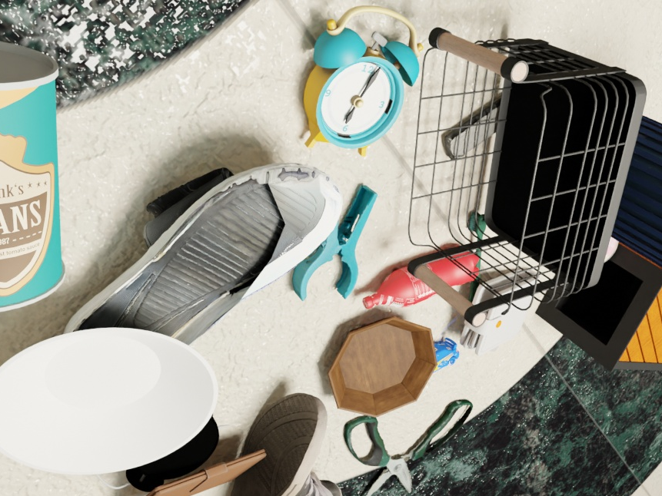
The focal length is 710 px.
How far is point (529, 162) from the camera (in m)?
0.58
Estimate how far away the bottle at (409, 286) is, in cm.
76.6
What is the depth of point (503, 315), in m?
0.85
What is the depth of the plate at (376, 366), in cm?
79.2
